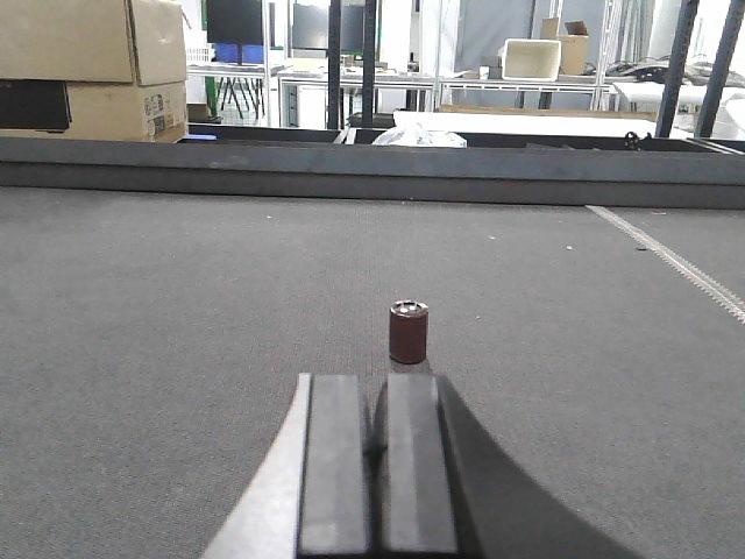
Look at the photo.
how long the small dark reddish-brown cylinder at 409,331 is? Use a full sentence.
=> At its longest, the small dark reddish-brown cylinder at 409,331 measures roughly 51 mm.
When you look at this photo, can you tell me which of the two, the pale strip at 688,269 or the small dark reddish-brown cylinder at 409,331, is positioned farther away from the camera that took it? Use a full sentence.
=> From the camera's viewpoint, the farther of the pale strip at 688,269 and the small dark reddish-brown cylinder at 409,331 is the pale strip.
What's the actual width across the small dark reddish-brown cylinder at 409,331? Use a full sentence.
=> The breadth of the small dark reddish-brown cylinder at 409,331 is about 31 mm.
